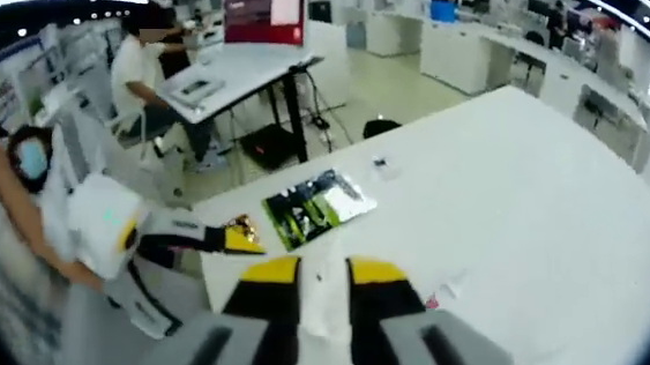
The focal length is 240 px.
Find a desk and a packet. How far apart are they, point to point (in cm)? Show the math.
Desk: pixel (215, 88), depth ≈ 36.7 cm
Packet: pixel (319, 201), depth ≈ 39.1 cm
Gap across the image ≈ 25.6 cm
Depth gap = 39.1 − 36.7 = 2.4 cm
Distance = √(gap across the image² + depth gap²) = √(25.6² + 2.4²) = 25.7 cm
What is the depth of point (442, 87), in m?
2.423
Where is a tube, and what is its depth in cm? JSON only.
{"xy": [322, 299], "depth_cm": 26.0}
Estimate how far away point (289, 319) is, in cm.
6.5
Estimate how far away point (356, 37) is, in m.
3.724
